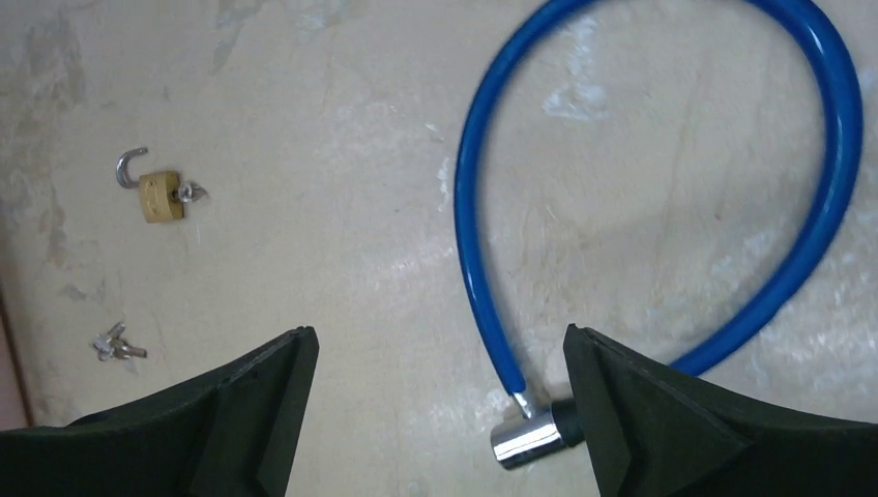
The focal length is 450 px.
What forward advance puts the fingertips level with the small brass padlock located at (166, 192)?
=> 17.9 cm.
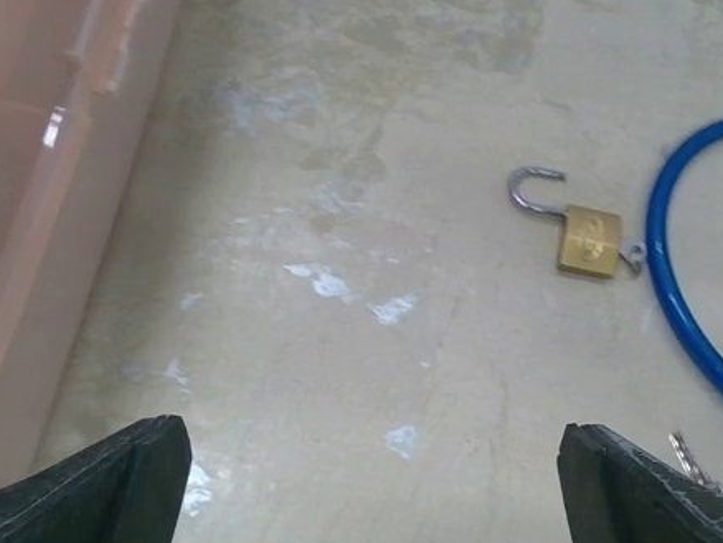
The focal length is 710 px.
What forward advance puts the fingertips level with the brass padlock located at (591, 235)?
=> 21.5 cm.
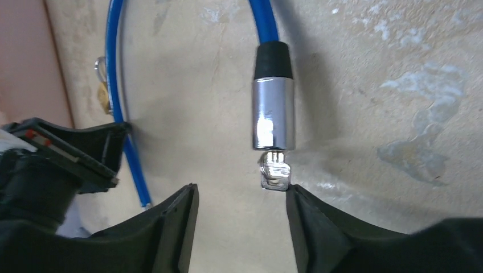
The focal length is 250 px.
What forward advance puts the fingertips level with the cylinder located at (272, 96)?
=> 2.5 cm.
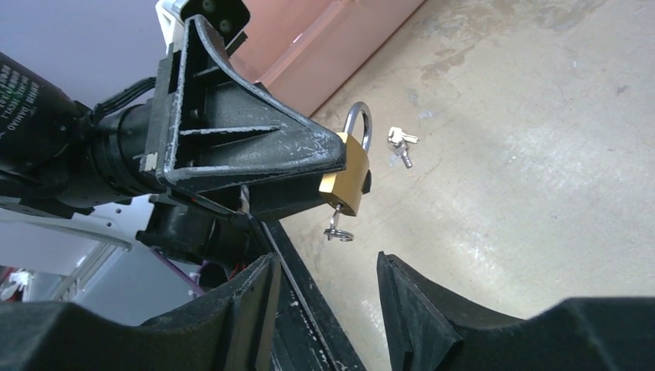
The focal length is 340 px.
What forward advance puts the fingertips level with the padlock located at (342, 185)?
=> 2.6 cm.
